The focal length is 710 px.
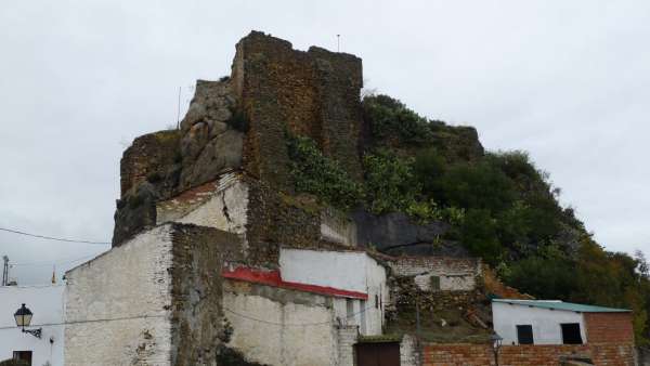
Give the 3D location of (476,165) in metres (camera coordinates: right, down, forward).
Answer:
(6.41, -0.76, 29.98)

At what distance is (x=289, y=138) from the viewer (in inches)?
1024

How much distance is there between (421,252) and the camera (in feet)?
78.4

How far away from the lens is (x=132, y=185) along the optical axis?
86.2 ft

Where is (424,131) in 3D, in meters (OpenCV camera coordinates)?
(4.27, -2.22, 30.42)

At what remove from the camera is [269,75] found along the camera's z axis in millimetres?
26422

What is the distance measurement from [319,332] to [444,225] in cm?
1214

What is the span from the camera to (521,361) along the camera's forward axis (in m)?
14.3

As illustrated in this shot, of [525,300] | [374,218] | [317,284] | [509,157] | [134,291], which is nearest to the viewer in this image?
[134,291]

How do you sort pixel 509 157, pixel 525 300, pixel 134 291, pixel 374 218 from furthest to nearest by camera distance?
pixel 509 157
pixel 374 218
pixel 525 300
pixel 134 291

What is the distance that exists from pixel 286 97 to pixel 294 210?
32.7ft

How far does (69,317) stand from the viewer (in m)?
13.5

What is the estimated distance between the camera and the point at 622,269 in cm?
2675

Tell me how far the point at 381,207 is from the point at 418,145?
6.38 meters

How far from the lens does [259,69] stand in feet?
85.5

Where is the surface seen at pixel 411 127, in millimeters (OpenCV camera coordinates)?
(3690, -2390, 30266)

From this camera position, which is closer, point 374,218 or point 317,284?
point 317,284

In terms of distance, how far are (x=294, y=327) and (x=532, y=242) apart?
14961mm

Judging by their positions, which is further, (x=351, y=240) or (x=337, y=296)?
(x=351, y=240)

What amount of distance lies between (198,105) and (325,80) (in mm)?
5180

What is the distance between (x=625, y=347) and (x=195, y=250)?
10.2 meters

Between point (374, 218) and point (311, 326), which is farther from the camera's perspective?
point (374, 218)

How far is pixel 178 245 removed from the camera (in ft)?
42.0
